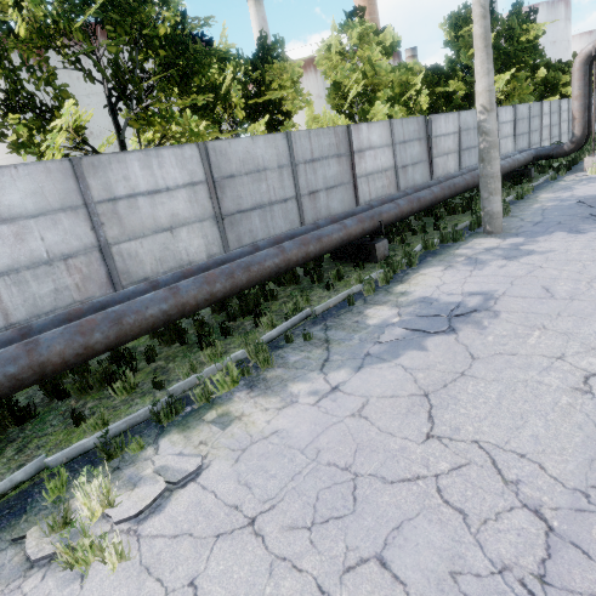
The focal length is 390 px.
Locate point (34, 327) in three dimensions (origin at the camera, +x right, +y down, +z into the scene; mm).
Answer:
(-3887, 413, 5802)

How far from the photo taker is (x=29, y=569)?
3426 mm

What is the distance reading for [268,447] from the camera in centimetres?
425

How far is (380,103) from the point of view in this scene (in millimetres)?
17289

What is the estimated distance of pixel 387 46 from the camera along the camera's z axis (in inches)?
981

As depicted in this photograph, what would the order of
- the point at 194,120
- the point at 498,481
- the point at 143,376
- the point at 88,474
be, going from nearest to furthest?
the point at 498,481 < the point at 88,474 < the point at 143,376 < the point at 194,120

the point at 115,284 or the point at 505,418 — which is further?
the point at 115,284

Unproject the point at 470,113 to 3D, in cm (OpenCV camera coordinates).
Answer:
(902, -968, 1969)

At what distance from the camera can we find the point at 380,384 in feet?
16.2

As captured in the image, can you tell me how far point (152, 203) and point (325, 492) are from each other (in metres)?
7.40

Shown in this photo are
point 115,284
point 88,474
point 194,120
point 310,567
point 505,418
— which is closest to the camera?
point 310,567

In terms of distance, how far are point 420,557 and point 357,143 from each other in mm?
13048

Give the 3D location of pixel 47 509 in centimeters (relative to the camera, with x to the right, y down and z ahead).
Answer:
(-247, 207, 398)

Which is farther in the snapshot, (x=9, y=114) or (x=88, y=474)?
(x=9, y=114)

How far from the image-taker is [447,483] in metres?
3.38

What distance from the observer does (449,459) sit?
362 cm

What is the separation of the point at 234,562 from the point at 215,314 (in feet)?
19.3

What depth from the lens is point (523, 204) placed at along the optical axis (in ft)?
43.3

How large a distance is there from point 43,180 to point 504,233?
10.8 m

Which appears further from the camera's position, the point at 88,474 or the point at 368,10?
the point at 368,10

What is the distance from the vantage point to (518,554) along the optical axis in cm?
275

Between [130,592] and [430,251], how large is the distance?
902 cm

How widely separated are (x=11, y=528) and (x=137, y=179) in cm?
670
